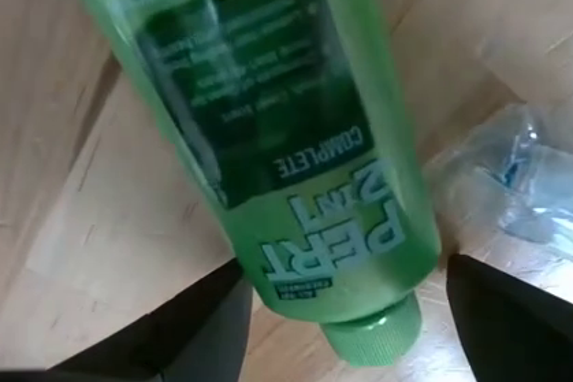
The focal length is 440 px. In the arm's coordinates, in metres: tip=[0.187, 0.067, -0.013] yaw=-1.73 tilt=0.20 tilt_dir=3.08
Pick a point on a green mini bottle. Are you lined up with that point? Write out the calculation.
Green mini bottle: pixel (244, 26)
Where the gripper would land: (358, 270)
Gap right in the picture: about -0.021 m
Gap up in the picture: about 0.061 m
Picture right, in the arm's axes = (cos(yaw), sin(yaw)) = (cos(-1.73), sin(-1.73)) = (-0.159, -0.987)
Picture up, in the arm's axes = (-sin(yaw), cos(yaw)) = (0.987, -0.159)
Move = gap right * picture right + gap up * picture up = -0.021 * (-0.159, -0.987) + 0.061 * (0.987, -0.159) = (0.064, 0.011) m
Target = tip + move = (0.187, 0.067) + (0.064, 0.011) = (0.251, 0.078) m
Length of the move = sqrt(0.064^2 + 0.011^2) = 0.065 m
Lined up (within 0.02 m)? 0.065 >= 0.02, so no
